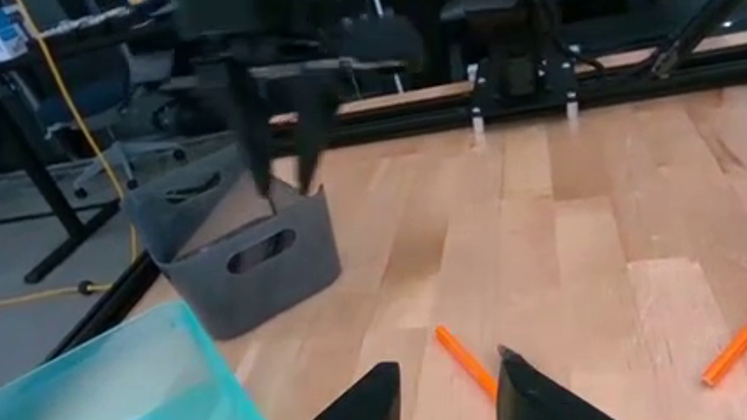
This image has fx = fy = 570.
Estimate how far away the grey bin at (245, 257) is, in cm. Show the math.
Real size ≈ 13.0 cm
Edge pixels: (165, 273), (321, 192)
Size in the image = √((321 - 165)² + (273 - 192)²) = 176 px
Distance = focal length · real size / size in the image = 570 · 13.0 / 176 = 42.1 cm
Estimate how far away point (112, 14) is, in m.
1.936
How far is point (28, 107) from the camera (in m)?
3.544
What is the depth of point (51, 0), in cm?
209.0
